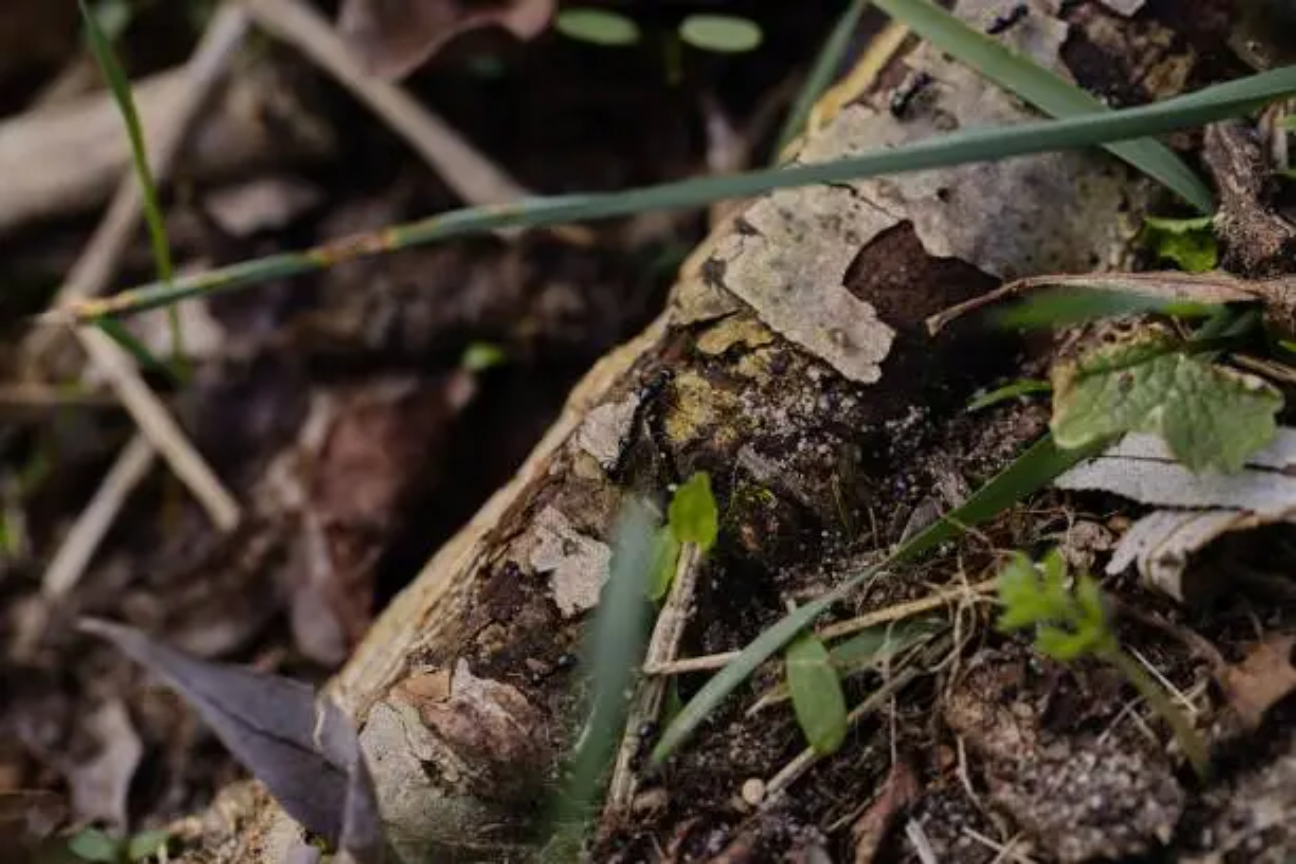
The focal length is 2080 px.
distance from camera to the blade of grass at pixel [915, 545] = 19.9 centimeters
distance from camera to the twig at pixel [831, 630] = 19.9 centimeters
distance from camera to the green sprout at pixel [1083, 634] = 18.2 centimeters
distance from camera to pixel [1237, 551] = 18.9 centimeters
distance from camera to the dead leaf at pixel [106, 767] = 27.4 centimeters
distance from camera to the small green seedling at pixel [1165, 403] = 19.2 centimeters
